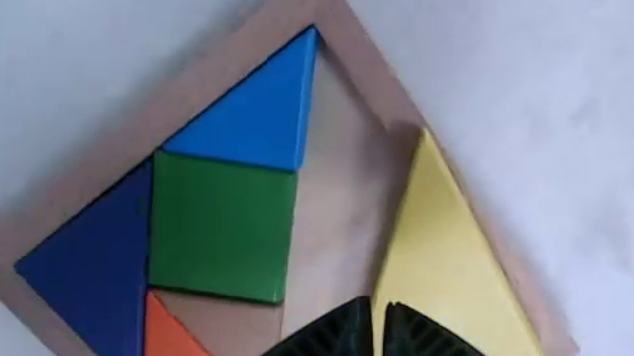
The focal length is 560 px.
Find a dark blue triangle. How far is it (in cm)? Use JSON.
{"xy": [93, 275], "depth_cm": 14.7}
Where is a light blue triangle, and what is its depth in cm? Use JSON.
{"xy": [251, 110], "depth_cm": 13.6}
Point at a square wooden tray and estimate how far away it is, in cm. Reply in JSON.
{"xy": [352, 29], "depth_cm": 13.6}
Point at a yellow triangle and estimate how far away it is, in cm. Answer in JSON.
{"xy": [445, 275], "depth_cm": 15.1}
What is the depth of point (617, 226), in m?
0.15
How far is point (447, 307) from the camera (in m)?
0.15
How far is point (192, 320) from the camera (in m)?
0.15
